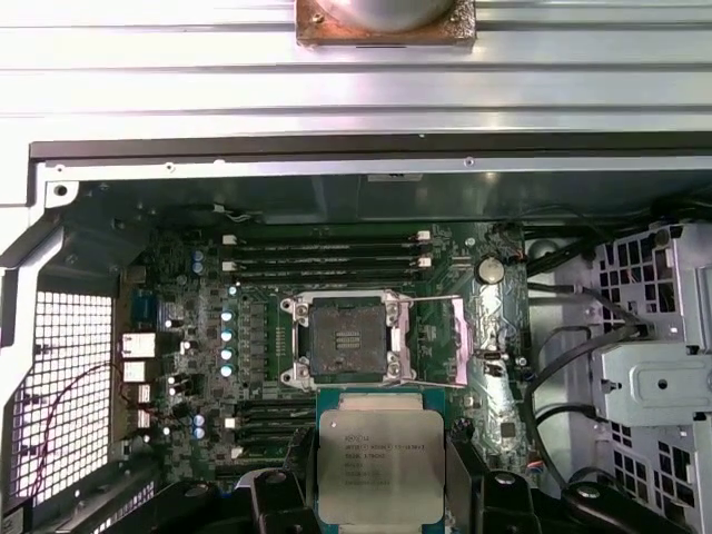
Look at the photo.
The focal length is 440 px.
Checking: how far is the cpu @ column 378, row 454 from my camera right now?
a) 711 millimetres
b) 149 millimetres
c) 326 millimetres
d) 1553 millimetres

b)

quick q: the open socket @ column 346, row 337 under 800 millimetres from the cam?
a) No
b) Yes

b)

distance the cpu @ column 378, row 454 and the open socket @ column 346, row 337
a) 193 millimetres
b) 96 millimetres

a)

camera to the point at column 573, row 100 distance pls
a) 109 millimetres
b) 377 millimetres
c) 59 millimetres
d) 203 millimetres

b)

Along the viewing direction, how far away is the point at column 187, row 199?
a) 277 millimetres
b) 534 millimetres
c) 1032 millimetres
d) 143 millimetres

a)

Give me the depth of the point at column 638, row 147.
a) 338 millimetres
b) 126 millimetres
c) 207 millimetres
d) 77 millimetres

c)

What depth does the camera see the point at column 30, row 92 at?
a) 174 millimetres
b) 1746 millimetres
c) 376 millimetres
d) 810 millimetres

c)

